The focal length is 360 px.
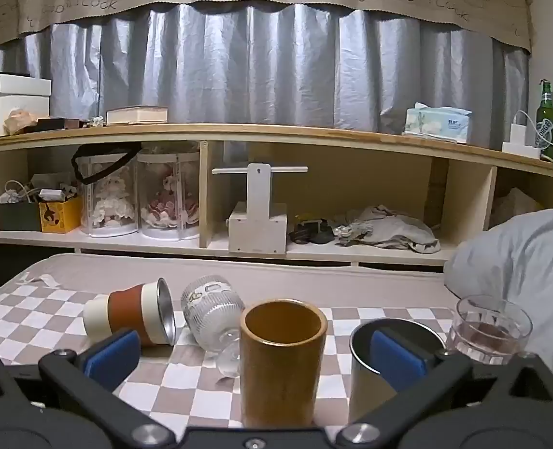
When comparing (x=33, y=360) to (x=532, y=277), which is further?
(x=532, y=277)

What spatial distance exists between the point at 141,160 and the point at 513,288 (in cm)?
88.6

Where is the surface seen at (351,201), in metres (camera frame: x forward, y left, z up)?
(1.037, -0.220, 0.068)

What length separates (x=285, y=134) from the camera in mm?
740

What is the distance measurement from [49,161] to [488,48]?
1510 millimetres

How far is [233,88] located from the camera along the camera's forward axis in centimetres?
103.4

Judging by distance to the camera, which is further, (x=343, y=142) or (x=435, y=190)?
(x=435, y=190)

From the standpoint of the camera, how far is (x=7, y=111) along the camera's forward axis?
2.466ft

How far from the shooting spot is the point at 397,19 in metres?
0.949

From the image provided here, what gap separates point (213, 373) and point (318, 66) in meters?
0.916

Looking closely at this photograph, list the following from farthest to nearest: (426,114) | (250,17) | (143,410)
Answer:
(250,17) > (426,114) > (143,410)

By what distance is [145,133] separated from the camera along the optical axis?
0.745 m

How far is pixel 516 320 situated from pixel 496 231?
0.477 metres

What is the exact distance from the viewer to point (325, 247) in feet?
2.818

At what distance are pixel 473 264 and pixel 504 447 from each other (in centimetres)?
72.4

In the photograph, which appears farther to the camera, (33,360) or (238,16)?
(238,16)

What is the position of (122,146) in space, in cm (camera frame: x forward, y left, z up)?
(85.7, 39.6, 20.6)

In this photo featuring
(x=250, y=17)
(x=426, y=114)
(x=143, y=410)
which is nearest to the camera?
(x=143, y=410)

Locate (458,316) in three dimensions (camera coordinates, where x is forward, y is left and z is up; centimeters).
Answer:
(27.8, -16.0, -7.8)

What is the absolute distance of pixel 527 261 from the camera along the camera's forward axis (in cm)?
54.6

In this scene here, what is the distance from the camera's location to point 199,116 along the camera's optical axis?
1046mm

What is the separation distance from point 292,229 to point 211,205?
0.238 m

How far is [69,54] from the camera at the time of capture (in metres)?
0.963
